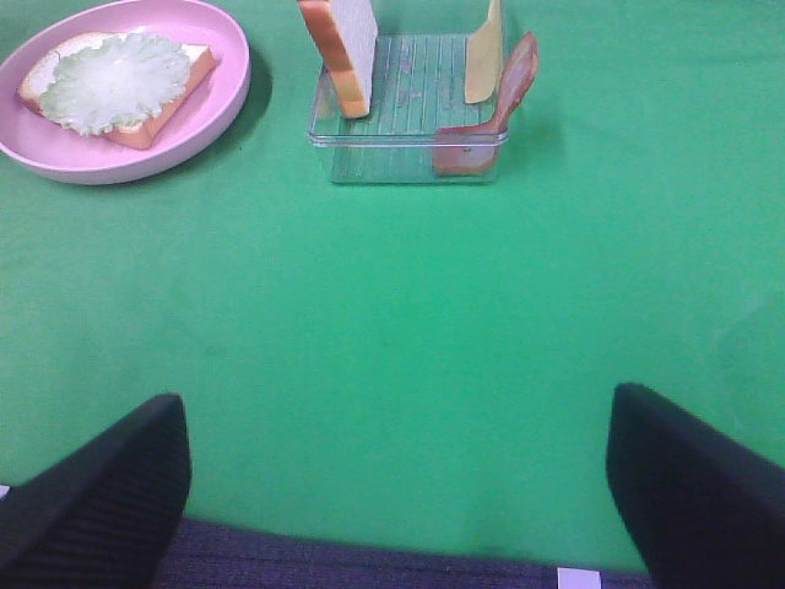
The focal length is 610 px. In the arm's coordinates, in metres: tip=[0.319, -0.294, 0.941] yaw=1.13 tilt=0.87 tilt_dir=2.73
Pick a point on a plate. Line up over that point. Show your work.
Plate: pixel (64, 156)
Spot straight below the gripper: (400, 540)
Error right in the picture ≈ -0.248 m
Error up in the picture ≈ 0.273 m
Picture right, in the arm's axes = (cos(yaw), sin(yaw)) = (cos(1.13), sin(1.13)) = (0.427, 0.904)
Picture up, in the arm's axes = (-sin(yaw), cos(yaw)) = (-0.904, 0.427)
Move = error right × picture right + error up × picture up = -0.248 × (0.427, 0.904) + 0.273 × (-0.904, 0.427) = (-0.353, -0.108) m
New position = tip + move = (0.319, -0.294) + (-0.353, -0.108) = (-0.034, -0.402) m
Length of the move = √((-0.353)² + (-0.108)²) = 0.369 m
Lined up before moving (within 0.02 m)? 0.369 ≥ 0.02, so no
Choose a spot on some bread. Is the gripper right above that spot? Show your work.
Bread: pixel (341, 25)
Spot straight below the gripper: (400, 540)
Error right in the picture ≈ -0.034 m
Error up in the picture ≈ 0.319 m
Picture right, in the arm's axes = (cos(yaw), sin(yaw)) = (cos(1.13), sin(1.13)) = (0.427, 0.904)
Picture up, in the arm's axes = (-sin(yaw), cos(yaw)) = (-0.904, 0.427)
Move = error right × picture right + error up × picture up = -0.034 × (0.427, 0.904) + 0.319 × (-0.904, 0.427) = (-0.303, 0.105) m
New position = tip + move = (0.319, -0.294) + (-0.303, 0.105) = (0.016, -0.189) m
Length of the move = √((-0.303)² + 0.105²) = 0.321 m
Lined up (within 0.02 m)? 0.321 ≥ 0.02, so no
